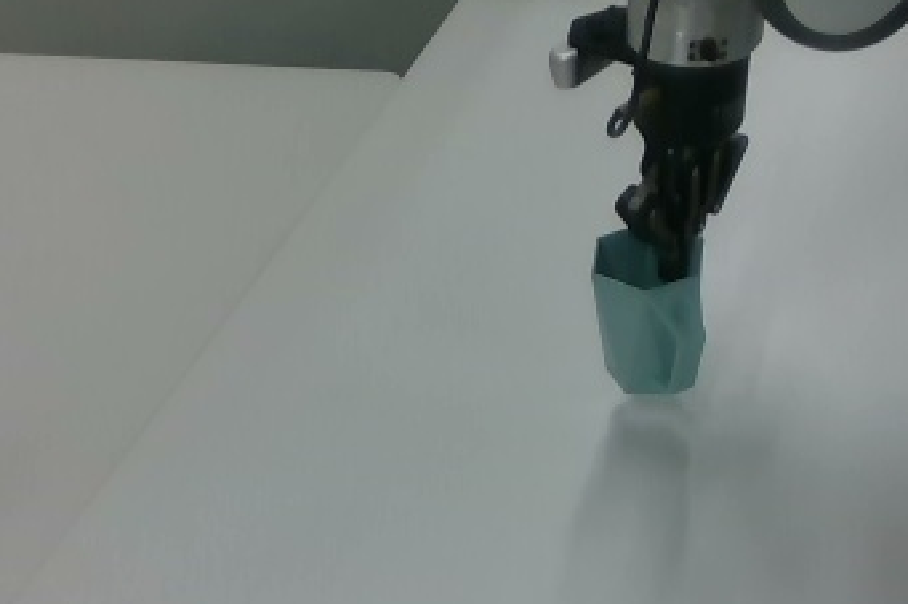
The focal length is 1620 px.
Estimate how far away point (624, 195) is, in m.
1.092
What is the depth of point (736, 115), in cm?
106.8
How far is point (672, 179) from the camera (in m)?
1.096
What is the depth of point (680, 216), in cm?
112.6
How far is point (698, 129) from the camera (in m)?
1.062
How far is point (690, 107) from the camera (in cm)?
105.2
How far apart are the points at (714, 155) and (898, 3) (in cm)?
23.5
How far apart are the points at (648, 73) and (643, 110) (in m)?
0.029
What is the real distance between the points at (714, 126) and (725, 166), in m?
0.090
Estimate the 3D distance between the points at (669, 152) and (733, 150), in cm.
8.6
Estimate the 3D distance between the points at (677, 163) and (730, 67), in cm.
7.3
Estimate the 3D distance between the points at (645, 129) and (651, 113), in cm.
1.4
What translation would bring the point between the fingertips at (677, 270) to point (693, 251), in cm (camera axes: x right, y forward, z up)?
0.9, -1.5, 1.2
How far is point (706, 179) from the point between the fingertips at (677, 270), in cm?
8.0
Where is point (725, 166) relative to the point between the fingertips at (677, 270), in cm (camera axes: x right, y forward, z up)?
2.8, -3.2, 7.0
